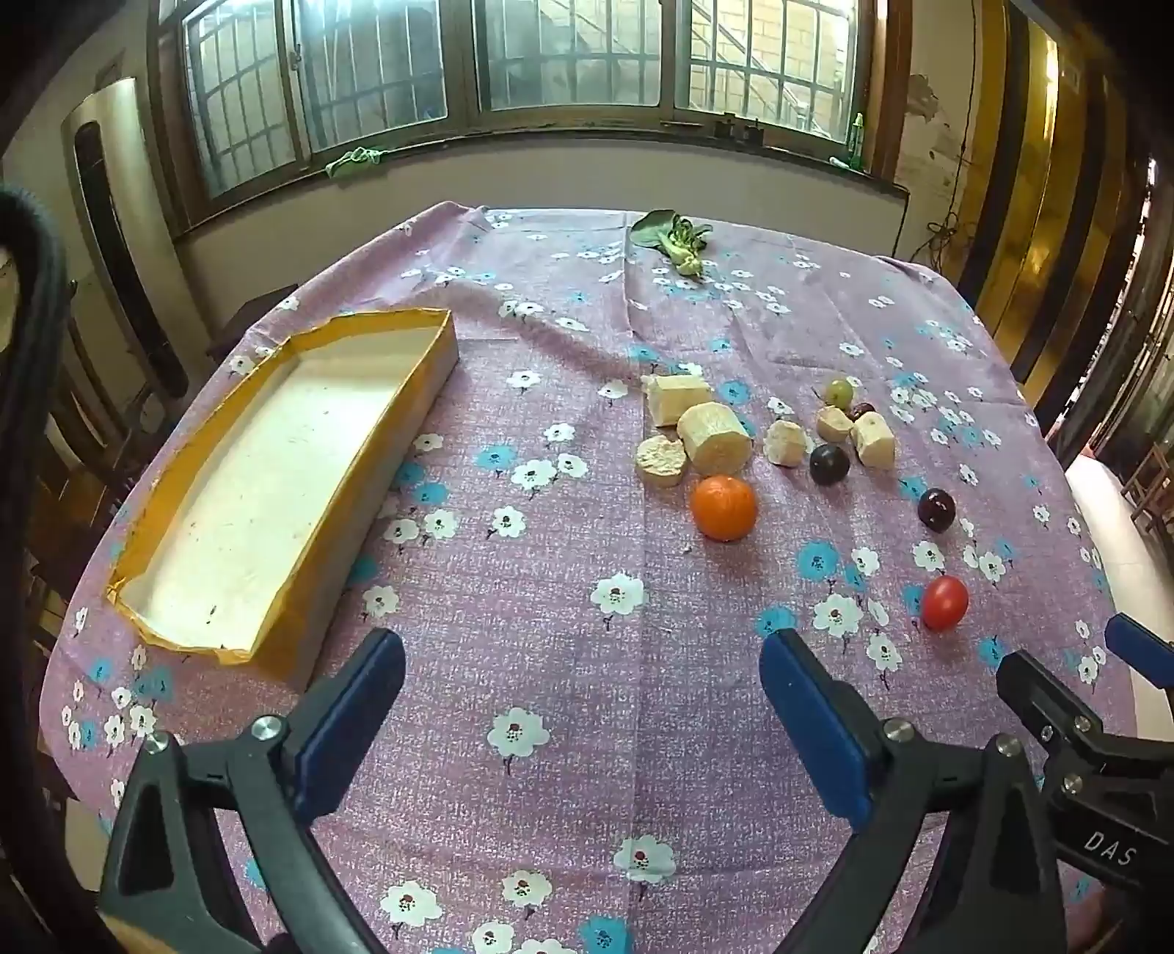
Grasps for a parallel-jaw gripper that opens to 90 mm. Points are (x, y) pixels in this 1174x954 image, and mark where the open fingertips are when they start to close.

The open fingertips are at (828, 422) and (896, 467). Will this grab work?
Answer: No

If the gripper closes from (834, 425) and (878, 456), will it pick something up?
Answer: No

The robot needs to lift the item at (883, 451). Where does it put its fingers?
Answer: [[812, 410], [898, 473]]

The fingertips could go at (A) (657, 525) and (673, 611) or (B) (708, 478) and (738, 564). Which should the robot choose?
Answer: B

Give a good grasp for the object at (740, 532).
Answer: [[666, 512], [767, 508]]

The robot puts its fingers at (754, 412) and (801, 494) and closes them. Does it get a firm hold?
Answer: Yes

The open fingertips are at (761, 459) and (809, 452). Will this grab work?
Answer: Yes

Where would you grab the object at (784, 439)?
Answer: [[761, 413], [805, 491]]

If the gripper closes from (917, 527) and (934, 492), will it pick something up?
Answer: Yes

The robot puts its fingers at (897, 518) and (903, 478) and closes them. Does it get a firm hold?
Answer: No

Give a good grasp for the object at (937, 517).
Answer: [[904, 495], [961, 534]]

